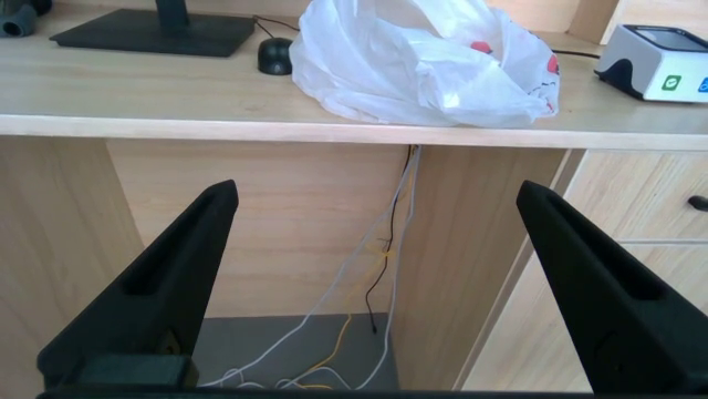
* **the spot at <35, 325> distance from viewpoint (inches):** 24.8
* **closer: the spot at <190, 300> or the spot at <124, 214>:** spot at <190, 300>
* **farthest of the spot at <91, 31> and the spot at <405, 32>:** spot at <91, 31>
